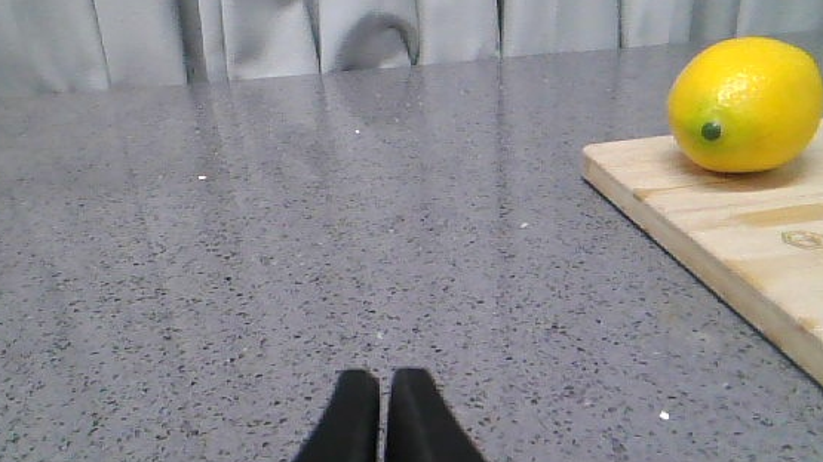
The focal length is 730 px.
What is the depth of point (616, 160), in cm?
39.7
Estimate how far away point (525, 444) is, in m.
0.23
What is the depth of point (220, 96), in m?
0.66
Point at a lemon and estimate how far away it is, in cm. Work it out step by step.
Position in the image: (748, 101)
Opposite edges: (745, 37), (745, 171)
Size in the image = 171 − 37 = 134 px
True size ≈ 6.4 cm
Depth = focal length × true size ÷ size in the image = 730 × 6.4 ÷ 134 = 34.9 cm
